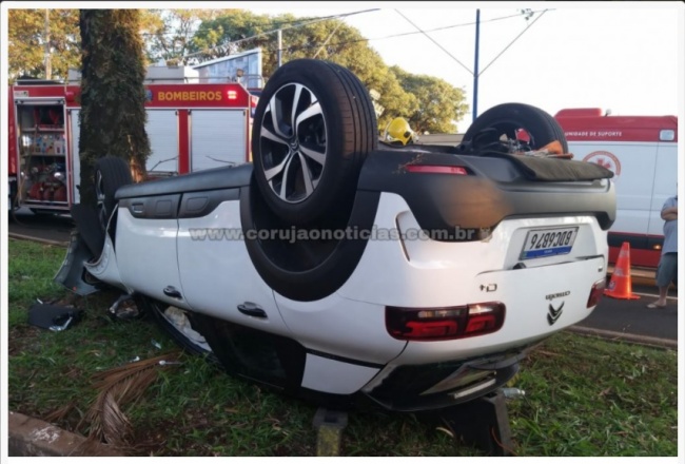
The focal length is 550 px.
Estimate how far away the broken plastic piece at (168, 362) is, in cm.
348.5
